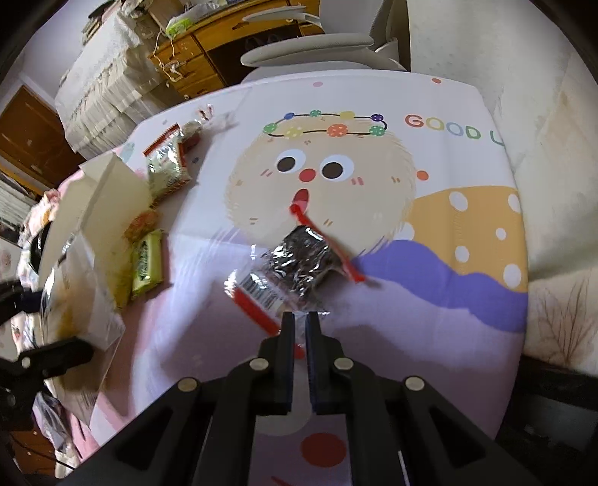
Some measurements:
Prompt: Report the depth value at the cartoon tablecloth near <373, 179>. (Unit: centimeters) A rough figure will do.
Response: 18 centimeters.

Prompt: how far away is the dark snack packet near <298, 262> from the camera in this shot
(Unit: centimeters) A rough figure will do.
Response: 16 centimeters.

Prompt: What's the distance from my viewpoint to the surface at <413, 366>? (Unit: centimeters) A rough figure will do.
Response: 12 centimeters.

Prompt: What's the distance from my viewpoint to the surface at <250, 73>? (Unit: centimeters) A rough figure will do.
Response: 70 centimeters.

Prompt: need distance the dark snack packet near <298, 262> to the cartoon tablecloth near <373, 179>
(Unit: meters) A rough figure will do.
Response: 0.09 meters.

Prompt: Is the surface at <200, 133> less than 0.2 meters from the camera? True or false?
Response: False.

